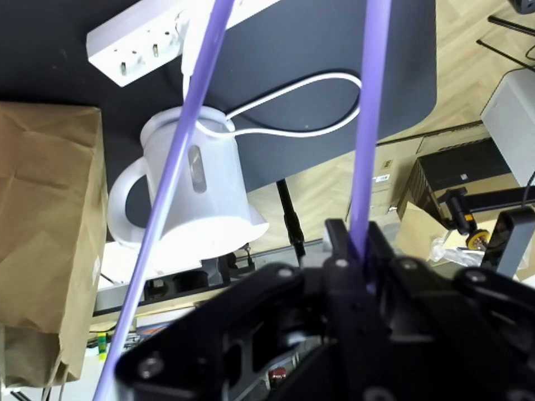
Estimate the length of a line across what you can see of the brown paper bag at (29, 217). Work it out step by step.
Real size ≈ 34.8 cm
Edge pixels: (4, 374), (48, 104)
Size in pixels = sqrt((48 - 4)^2 + (374 - 104)^2) = 274 px
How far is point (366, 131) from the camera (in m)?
0.149
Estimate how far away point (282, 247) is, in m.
3.275
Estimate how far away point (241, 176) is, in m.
0.562
